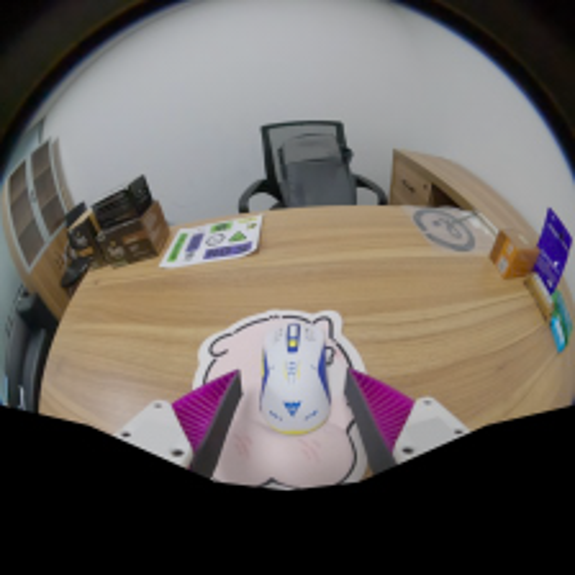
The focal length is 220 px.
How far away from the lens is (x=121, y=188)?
1.013 ft

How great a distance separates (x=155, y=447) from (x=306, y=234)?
0.395m

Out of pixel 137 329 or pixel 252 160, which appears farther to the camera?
pixel 252 160

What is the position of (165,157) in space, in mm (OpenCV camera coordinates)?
(-894, -942, 1252)

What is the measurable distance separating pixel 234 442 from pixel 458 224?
0.588 meters

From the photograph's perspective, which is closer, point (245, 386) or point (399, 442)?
point (399, 442)

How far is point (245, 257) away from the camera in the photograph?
1.240 feet

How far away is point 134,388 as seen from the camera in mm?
219

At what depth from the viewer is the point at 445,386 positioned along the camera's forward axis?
0.612 feet

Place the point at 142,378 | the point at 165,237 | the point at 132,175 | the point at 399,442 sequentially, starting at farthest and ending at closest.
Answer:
the point at 132,175 → the point at 165,237 → the point at 142,378 → the point at 399,442

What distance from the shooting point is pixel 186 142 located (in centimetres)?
119.4

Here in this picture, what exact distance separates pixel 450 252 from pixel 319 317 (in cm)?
29.3

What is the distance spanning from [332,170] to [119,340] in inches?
38.85

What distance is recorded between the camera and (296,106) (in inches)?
42.04

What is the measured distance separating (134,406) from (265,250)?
32.4cm

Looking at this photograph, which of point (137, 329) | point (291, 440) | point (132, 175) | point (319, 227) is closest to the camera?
point (291, 440)

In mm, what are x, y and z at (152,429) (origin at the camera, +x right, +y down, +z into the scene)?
(-59, 62, 68)

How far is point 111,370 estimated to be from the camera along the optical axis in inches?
9.29

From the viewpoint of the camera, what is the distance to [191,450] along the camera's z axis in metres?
0.062

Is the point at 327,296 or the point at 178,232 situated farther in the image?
the point at 178,232

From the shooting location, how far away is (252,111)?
1.091 m

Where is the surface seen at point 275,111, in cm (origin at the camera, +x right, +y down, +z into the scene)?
(-7.6, -111.0, 109.6)

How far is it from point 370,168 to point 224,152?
1017 millimetres
